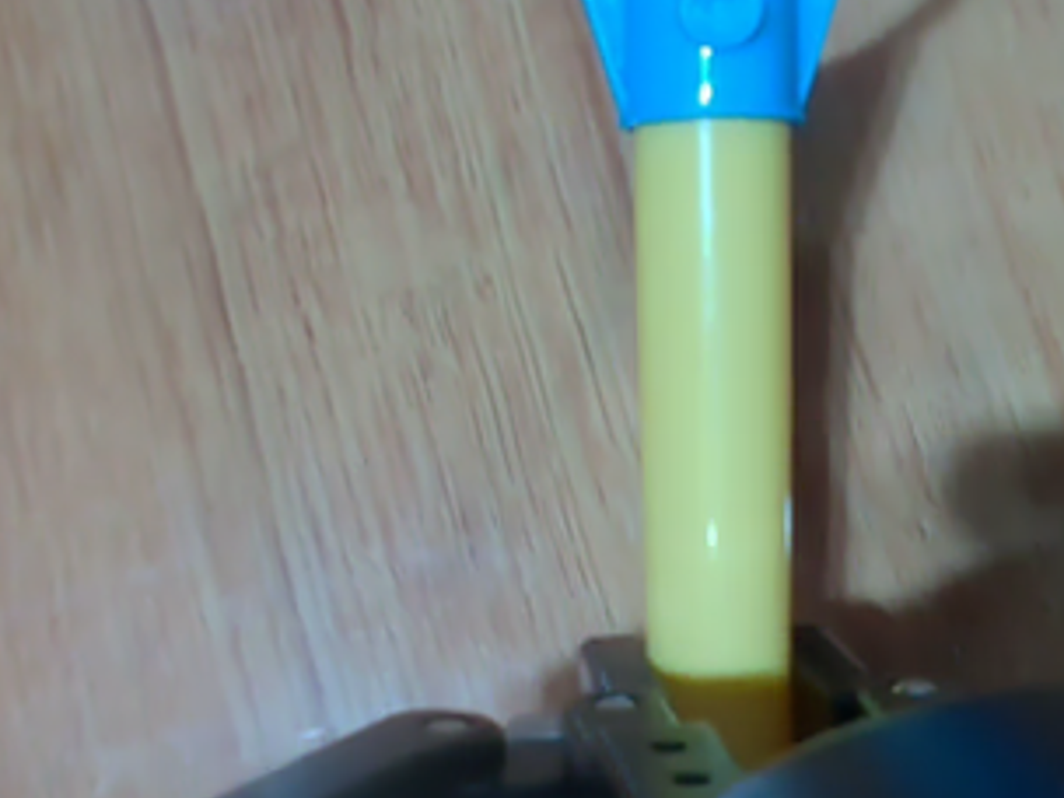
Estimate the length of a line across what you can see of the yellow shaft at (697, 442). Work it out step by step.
True span ≈ 1.6 cm
Opposite edges: (642, 442), (789, 442)
Span in pixels = 789 − 642 = 147 px
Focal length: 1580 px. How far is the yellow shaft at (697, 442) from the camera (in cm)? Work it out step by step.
Depth = focal length × true span / span in pixels = 1580 × 1.6 / 147 = 17.2 cm
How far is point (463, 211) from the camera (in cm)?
29.8
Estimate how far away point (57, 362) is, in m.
0.30
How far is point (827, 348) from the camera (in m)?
0.28
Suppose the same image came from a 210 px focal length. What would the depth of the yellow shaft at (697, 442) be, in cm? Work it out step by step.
Depth = focal length × true span / span in pixels = 210 × 1.6 / 147 = 2.3 cm
